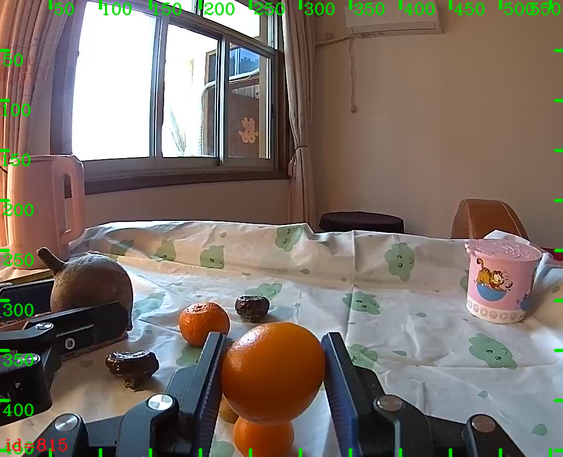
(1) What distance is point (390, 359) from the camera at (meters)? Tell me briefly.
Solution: Somewhere near 0.25 m.
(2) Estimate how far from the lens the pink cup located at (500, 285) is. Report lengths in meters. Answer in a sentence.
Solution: That's 0.30 m.
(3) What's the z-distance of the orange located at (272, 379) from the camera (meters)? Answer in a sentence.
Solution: Its depth is about 0.09 m.
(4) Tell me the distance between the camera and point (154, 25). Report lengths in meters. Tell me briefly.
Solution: Roughly 1.47 m.
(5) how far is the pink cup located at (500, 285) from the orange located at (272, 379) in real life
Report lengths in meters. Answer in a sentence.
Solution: It's about 0.33 m.
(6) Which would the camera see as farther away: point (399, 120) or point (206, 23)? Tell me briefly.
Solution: Point (399, 120), by depth.
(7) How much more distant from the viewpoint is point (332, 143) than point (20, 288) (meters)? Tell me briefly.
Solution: Just about 2.54 m.
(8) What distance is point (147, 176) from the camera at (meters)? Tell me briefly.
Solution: Somewhere near 1.49 m.
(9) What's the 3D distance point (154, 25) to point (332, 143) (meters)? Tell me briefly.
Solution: Around 1.71 m.
